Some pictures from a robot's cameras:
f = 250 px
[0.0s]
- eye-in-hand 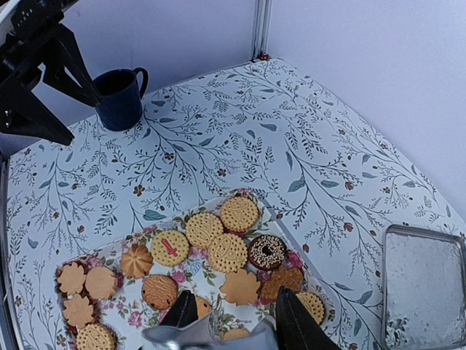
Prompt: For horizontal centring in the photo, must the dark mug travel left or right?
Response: Right.

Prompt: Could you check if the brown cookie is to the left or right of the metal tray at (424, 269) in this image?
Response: Left.

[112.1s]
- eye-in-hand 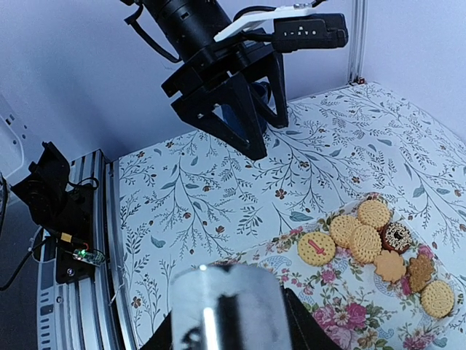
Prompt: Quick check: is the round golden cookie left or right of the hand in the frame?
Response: Right.

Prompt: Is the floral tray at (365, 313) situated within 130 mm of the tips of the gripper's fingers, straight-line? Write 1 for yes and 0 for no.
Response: 0

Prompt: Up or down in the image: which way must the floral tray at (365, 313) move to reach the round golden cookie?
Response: Up.

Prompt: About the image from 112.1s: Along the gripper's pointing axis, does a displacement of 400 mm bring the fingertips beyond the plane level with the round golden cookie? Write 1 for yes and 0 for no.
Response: 1

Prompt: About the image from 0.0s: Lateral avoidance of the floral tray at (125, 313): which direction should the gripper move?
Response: Right.

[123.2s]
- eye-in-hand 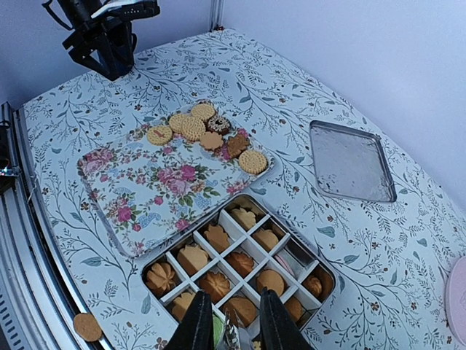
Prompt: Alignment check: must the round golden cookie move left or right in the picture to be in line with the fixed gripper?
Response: Left.

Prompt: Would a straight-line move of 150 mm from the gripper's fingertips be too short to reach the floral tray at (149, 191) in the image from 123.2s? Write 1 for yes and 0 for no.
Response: 1

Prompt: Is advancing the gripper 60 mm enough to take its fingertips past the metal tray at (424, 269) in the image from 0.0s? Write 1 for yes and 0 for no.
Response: 0

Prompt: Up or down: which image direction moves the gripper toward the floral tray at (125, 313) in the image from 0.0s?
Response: Down.

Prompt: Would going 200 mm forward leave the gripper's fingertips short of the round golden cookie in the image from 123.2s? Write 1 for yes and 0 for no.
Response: 1

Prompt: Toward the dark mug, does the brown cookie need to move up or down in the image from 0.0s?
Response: Up.

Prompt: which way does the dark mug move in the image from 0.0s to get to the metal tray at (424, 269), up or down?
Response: Down.

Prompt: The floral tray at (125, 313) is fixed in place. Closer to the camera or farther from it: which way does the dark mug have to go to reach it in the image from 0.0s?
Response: Closer.

